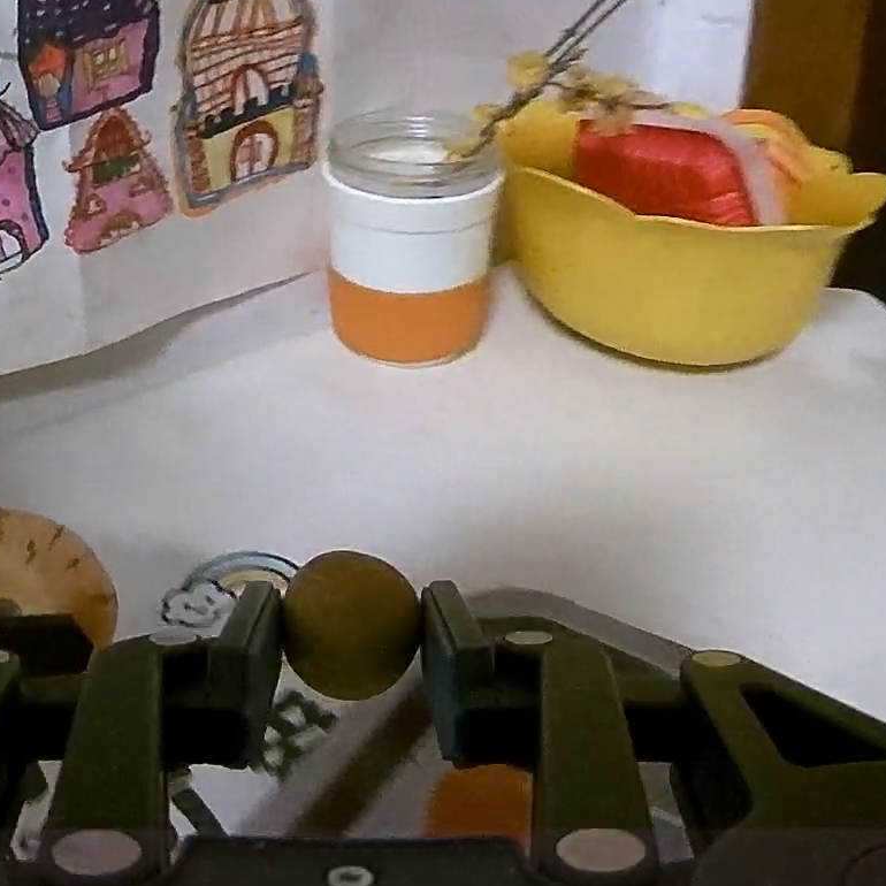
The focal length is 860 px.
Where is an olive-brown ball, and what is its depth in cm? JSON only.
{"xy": [351, 624], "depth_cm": 13.4}
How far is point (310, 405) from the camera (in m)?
0.395
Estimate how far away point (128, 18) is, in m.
0.307
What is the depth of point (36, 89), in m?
0.297
